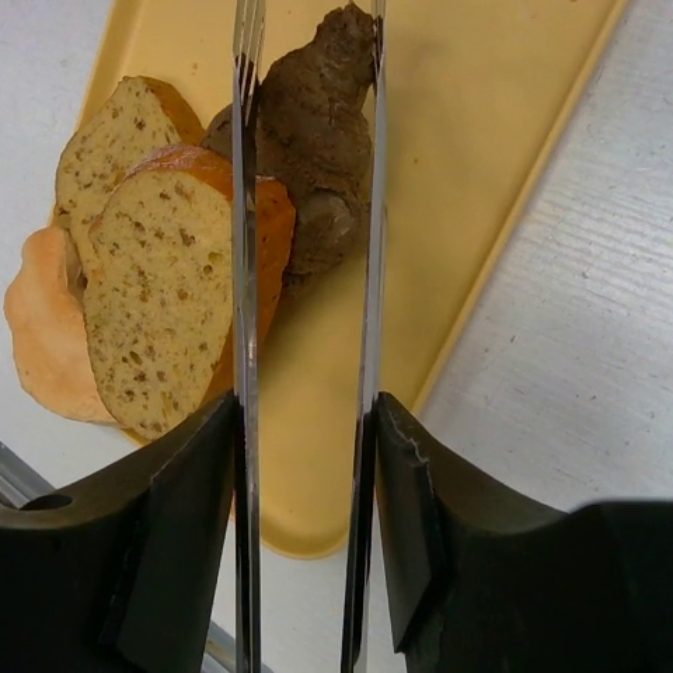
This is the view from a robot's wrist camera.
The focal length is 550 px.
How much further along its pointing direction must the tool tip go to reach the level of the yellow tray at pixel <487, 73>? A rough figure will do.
13 centimetres

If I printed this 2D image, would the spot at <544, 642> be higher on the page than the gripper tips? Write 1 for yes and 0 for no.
0

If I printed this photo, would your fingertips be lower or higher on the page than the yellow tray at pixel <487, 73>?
lower

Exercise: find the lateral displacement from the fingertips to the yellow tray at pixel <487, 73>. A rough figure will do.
right: 6 centimetres

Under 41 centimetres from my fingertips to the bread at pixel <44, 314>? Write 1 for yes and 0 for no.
1

